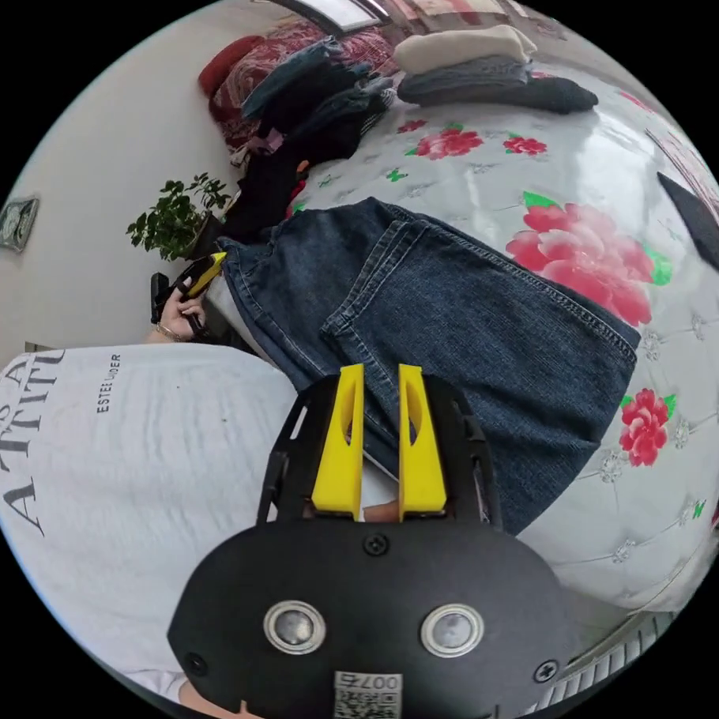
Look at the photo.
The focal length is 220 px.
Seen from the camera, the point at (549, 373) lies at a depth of 5.8 inches.
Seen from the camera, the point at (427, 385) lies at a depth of 3.9 inches.
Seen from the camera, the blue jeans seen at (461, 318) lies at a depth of 8.0 inches.
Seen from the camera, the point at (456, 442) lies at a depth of 2.8 inches.
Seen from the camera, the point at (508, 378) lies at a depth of 6.6 inches.
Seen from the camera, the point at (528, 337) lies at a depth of 6.4 inches.
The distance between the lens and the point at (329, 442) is 3.0 inches.
